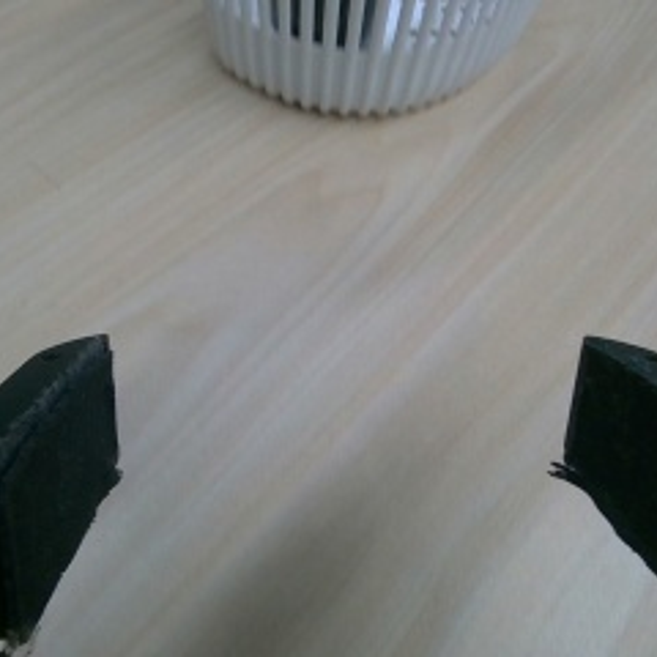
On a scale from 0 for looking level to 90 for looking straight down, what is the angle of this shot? approximately 60 degrees
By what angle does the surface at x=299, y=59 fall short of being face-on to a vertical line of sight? approximately 87 degrees
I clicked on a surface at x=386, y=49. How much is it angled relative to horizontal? approximately 85 degrees
